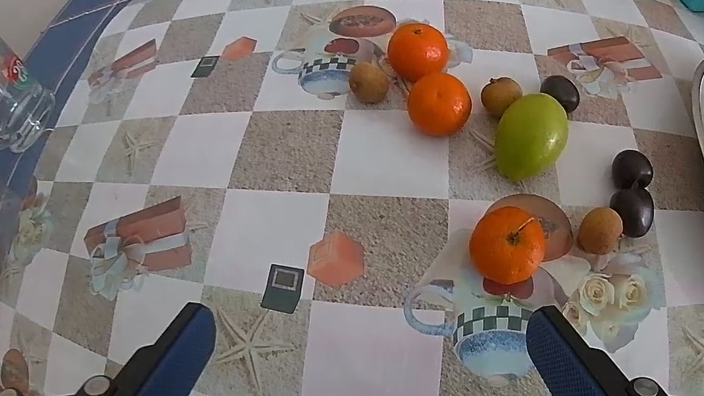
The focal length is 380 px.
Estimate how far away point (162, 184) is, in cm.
23.0
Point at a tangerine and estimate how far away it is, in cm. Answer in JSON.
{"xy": [437, 102], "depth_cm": 19.8}
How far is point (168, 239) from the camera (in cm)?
21.0
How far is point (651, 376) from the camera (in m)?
0.141
